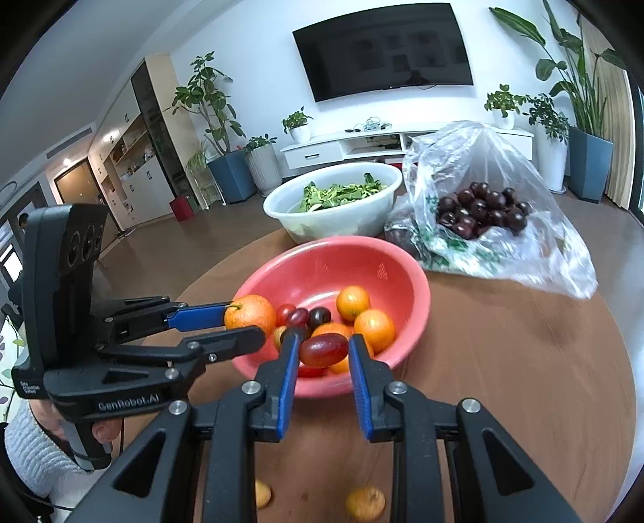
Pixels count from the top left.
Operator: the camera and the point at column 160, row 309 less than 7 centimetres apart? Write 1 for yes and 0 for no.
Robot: 0
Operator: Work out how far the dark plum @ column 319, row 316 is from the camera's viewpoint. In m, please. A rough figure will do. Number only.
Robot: 0.25
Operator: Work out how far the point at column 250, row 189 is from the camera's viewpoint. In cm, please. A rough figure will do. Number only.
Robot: 243
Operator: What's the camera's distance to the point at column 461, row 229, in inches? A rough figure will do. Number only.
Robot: 11
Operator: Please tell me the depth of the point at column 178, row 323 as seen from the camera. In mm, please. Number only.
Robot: 161
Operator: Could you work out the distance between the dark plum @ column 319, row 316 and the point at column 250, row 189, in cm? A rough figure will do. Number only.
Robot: 252
